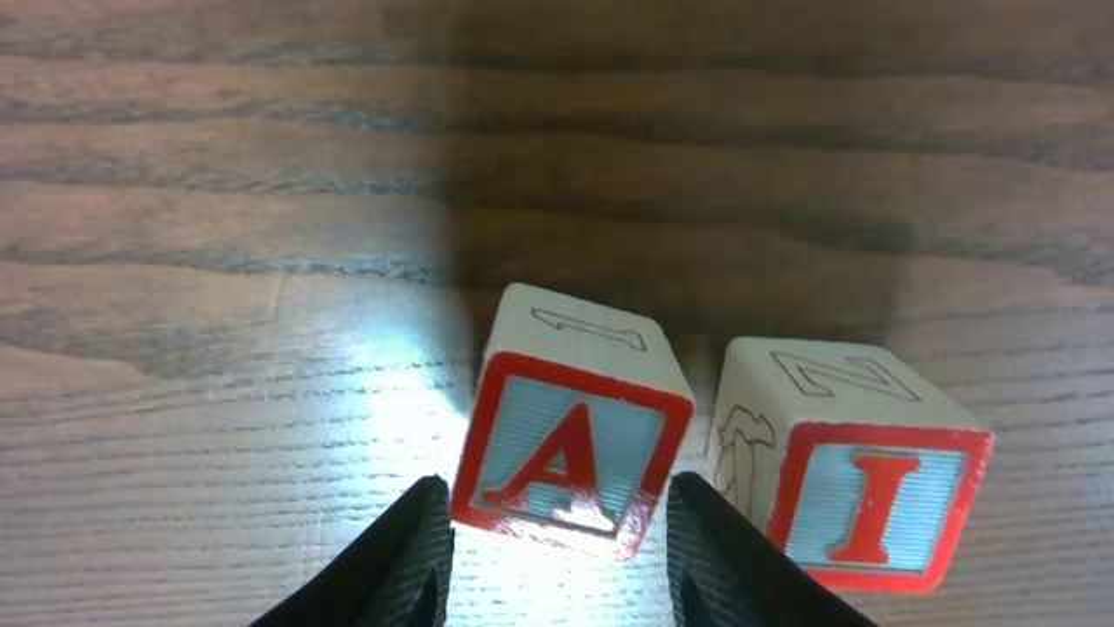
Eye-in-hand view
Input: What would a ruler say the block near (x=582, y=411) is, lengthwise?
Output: 41 millimeters or so.
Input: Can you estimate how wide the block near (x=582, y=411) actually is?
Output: Around 29 millimeters across.
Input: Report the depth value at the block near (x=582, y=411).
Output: Maybe 79 millimeters.
